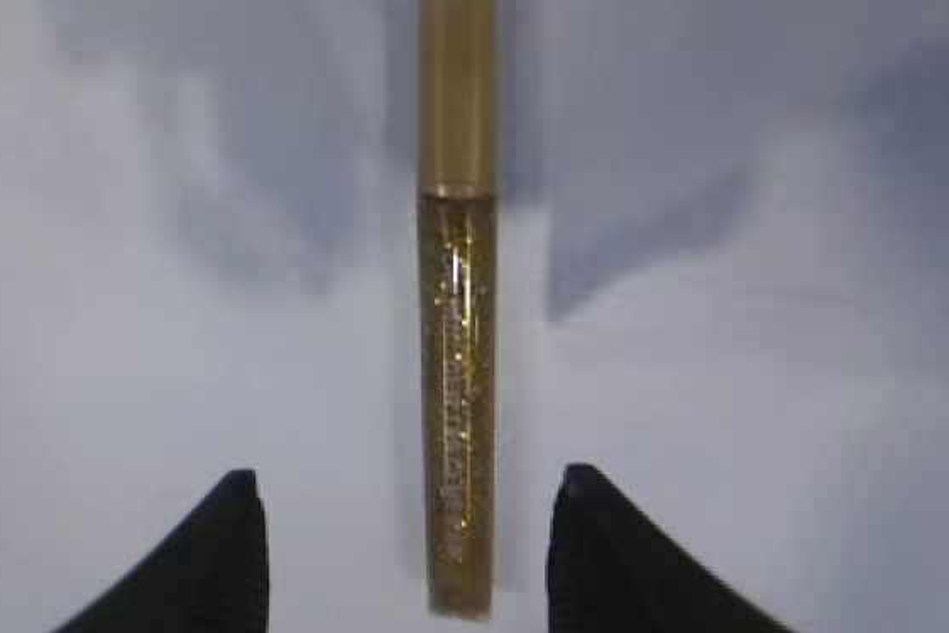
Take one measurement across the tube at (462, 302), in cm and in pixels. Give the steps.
Physical size ≈ 1.4 cm
Endpoints: (420, 302), (496, 302)
Size in the image = 496 - 420 = 76 px
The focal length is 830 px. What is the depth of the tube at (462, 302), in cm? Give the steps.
Depth = focal length · physical size / size in the image = 830 · 1.4 / 76 = 15.3 cm
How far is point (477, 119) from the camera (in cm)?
13.7
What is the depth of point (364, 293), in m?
0.16
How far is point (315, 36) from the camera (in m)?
0.14
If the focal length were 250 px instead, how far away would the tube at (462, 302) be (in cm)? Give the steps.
Depth = focal length · physical size / size in the image = 250 · 1.4 / 76 = 4.6 cm
